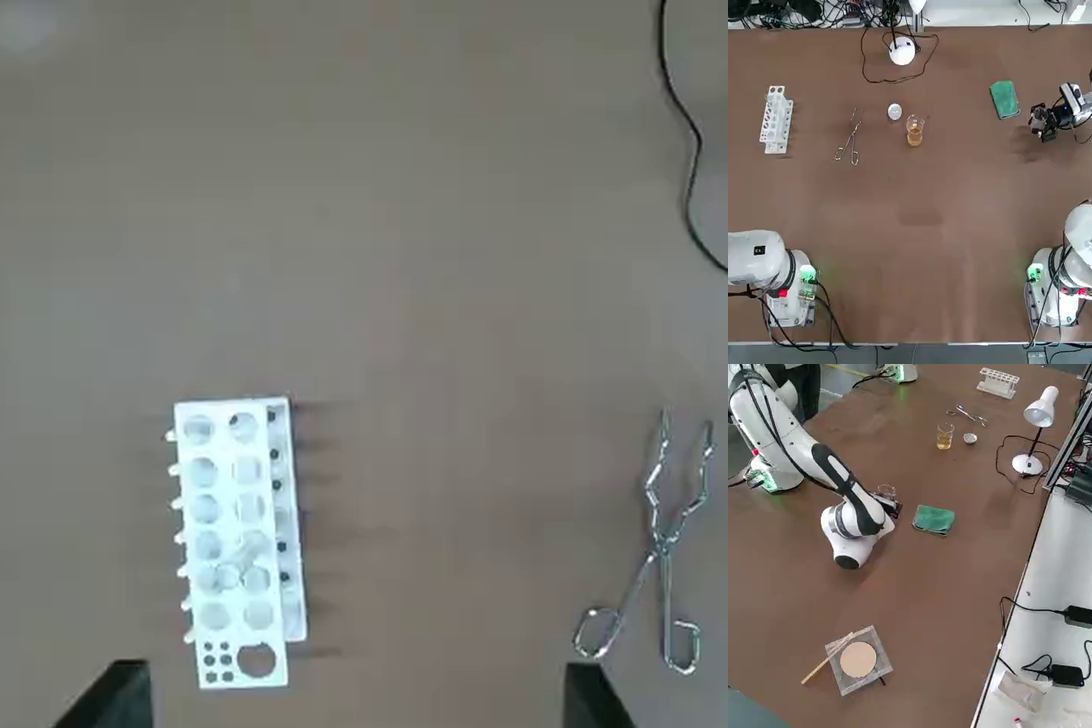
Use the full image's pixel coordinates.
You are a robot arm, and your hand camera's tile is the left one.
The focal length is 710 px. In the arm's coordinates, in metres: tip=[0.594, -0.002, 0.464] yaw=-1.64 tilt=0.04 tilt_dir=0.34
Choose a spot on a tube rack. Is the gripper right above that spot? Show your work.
Tube rack: at (236, 540)
Where the gripper would land: (408, 456)
Error right in the image ≈ -0.130 m
Error up in the image ≈ -0.054 m
Image right, in the arm's axes = (cos(yaw), sin(yaw)) = (cos(-1.64), sin(-1.64)) = (-0.069, -0.998)
Image up, in the arm's axes = (-sin(yaw), cos(yaw)) = (0.998, -0.069)
Move = error right · image right + error up · image up = -0.130 · (-0.069, -0.998) + (-0.054) · (0.998, -0.069) = (-0.045, 0.133) m
New position = tip + move = (0.594, -0.002) + (-0.045, 0.133) = (0.549, 0.131) m
Distance to move = √((-0.045)² + 0.133²) = 0.140 m
Lined up (within 0.02 m)? 0.140 ≥ 0.02, so no
